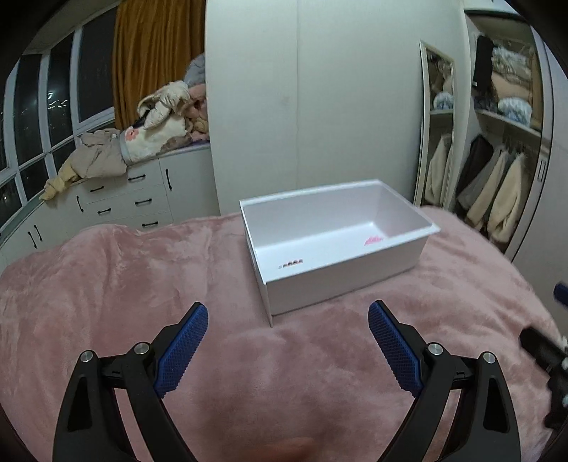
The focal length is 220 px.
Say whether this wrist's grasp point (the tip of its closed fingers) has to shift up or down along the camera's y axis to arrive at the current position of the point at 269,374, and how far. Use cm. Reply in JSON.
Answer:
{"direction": "down", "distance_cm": 12.1}

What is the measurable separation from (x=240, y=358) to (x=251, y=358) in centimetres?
1.4

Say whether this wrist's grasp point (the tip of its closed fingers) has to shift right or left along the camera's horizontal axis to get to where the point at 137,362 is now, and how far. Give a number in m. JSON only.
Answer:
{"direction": "left", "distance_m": 0.053}

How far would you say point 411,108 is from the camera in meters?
0.960

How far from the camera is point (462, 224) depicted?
473 millimetres

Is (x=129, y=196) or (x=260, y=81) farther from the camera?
(x=129, y=196)

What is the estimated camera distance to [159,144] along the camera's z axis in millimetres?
1006

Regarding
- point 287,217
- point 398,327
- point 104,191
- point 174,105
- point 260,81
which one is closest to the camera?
point 398,327

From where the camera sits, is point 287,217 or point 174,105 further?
point 174,105

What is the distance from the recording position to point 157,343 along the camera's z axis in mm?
71

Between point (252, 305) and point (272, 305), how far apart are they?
1.78 inches

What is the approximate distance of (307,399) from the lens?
0.206 metres

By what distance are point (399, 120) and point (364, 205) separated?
99.7 centimetres

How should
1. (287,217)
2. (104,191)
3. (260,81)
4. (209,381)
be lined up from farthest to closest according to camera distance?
(104,191), (260,81), (287,217), (209,381)

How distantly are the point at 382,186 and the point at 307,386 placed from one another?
38.8 centimetres

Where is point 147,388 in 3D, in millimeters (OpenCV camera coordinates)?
(-43, 45, 48)

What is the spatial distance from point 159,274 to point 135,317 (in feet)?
0.317

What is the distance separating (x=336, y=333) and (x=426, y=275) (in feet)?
0.678

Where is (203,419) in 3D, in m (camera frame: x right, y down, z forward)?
(-0.092, 0.195, 0.175)

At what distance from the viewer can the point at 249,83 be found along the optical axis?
27.73 inches

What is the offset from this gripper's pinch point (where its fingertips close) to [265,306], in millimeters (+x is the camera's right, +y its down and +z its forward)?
(-26, 47, 157)

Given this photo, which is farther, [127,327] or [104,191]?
[104,191]

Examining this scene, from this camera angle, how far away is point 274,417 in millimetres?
187

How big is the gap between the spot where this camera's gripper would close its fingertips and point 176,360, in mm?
74

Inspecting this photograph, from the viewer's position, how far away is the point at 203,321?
0.105 meters

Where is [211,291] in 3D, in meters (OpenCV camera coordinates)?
(-0.118, 0.073, 0.329)

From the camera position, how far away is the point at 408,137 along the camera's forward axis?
1076mm
